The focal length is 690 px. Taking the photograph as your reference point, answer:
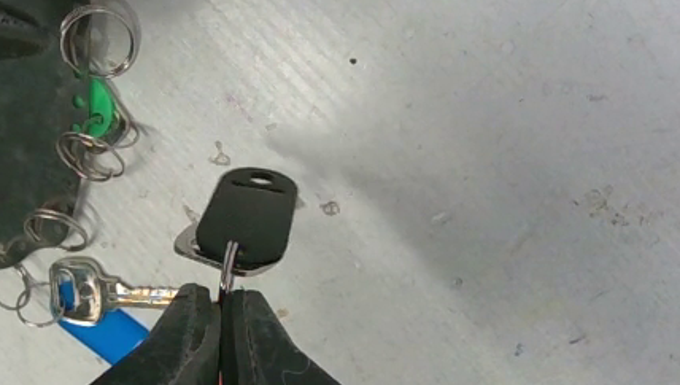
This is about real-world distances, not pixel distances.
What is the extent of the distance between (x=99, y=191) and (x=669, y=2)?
171mm

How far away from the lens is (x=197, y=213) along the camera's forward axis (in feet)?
0.725

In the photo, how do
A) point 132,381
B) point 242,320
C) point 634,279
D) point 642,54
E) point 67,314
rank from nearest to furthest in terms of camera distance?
point 132,381, point 242,320, point 642,54, point 634,279, point 67,314

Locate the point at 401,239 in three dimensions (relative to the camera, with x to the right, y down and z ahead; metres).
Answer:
(0.018, 0.014, 0.212)

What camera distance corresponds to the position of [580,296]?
209 millimetres

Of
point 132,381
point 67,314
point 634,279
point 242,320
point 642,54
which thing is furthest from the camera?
point 67,314

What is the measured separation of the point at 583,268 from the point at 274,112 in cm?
9.9

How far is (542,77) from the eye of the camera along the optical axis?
0.190 m

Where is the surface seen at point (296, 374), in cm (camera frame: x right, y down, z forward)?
(-0.6, 2.4, 9.1)

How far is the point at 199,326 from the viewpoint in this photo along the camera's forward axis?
114mm

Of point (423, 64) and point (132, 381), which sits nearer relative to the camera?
point (132, 381)

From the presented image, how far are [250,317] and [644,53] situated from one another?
0.412 ft

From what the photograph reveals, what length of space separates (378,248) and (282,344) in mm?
113

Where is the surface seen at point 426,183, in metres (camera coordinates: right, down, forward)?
(0.024, -0.002, 0.205)

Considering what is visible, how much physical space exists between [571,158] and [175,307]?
122mm

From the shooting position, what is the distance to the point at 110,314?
0.240 meters

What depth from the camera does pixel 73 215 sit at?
22.9 cm

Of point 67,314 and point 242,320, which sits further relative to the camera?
point 67,314

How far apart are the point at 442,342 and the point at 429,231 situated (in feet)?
0.125

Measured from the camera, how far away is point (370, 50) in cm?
19.4

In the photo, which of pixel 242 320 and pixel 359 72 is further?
pixel 359 72

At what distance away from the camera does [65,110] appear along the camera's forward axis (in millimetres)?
216

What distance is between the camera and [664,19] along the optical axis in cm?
18.1
